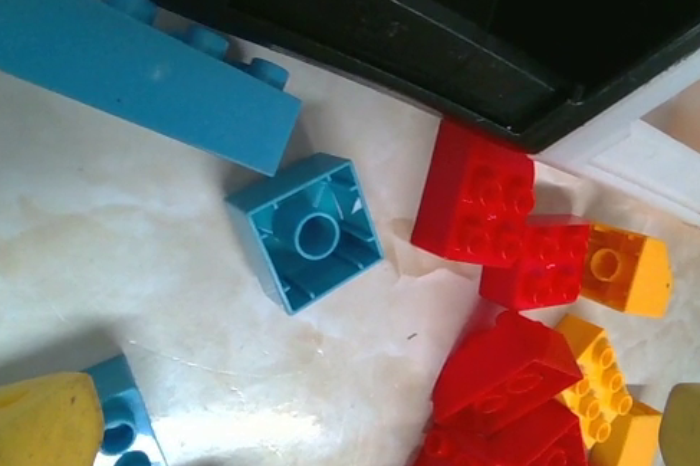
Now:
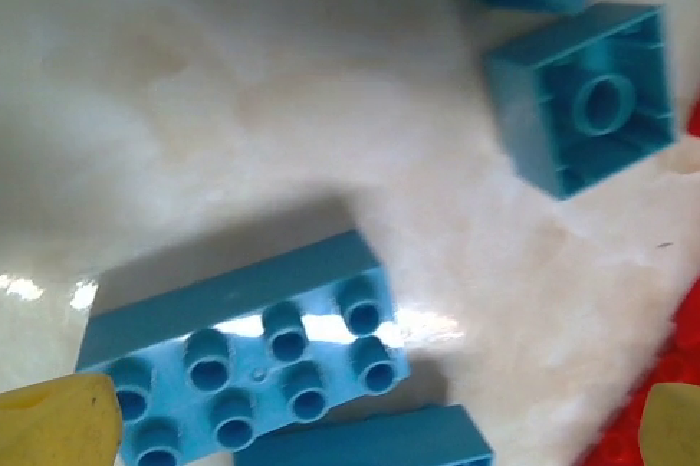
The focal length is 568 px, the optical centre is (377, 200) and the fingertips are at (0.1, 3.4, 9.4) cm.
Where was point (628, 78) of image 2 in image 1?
[332, 214]
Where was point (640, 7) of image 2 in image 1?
[340, 160]
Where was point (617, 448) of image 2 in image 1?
out of view
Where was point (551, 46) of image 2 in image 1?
[262, 197]
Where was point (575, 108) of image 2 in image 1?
[296, 239]
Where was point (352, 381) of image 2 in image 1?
out of view
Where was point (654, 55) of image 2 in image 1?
[355, 195]
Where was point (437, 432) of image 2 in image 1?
out of view
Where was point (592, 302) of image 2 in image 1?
[357, 393]
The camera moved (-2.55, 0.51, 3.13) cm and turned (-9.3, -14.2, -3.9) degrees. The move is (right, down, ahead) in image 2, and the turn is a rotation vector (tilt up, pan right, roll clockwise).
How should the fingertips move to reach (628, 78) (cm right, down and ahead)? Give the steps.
In image 1: (332, 214)
Lens distortion: small
With the camera's turn undone = (332, 214) rotated by (9.3, 14.2, 3.9) degrees = (477, 122)
Parallax in x = 477 − 628 = -151 px
Pixels from centre = 477 − 377 = 100 px
Depth = (focal length × move right − pixels from centre × move ahead) ÷ parallax = (568 × (-2.55) − 100 × 3.13) ÷ (-151) = (-1448.4 − 313) ÷ (-151) = -1761.4 ÷ (-151) = 11.7 cm
Right of the camera = (x − centre x) × depth ÷ focal length = (628 − 377) × 11.7 ÷ 568 = 5.2 cm
Down from the camera = (y − centre y) × depth ÷ focal length = (78 − 200) × 11.7 ÷ 568 = -2.5 cm
Offset = (right, down, depth) − fingertips = (5.2, -2.5, 11.7) − (0.1, 3.4, 9.4) = (5.1, -5.9, 2.3) cm
Would the fingertips close on that exact spot? no
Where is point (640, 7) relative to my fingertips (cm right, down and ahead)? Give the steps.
In image 1: (340, 160)
Lens distortion: small
With the camera's turn undone = (340, 160) rotated by (9.3, 14.2, 3.9) degrees = (489, 66)
Parallax in x = 489 − 640 = -151 px
Pixels from centre = 489 − 377 = 112 px
Depth = (focal length × move right − pixels from centre × move ahead) ÷ parallax = (568 × (-2.55) − 112 × 3.13) ÷ (-151) = (-1448.4 − 350.56) ÷ (-151) = -1798.96 ÷ (-151) = 11.9 cm
Right of the camera = (x − centre x) × depth ÷ focal length = (640 − 377) × 11.9 ÷ 568 = 5.5 cm
Down from the camera = (y − centre y) × depth ÷ focal length = (7 − 200) × 11.9 ÷ 568 = -4.0 cm
Offset = (right, down, depth) − fingertips = (5.5, -4.0, 11.9) − (0.1, 3.4, 9.4) = (5.4, -7.4, 2.5) cm
Would the fingertips close on that exact spot? no
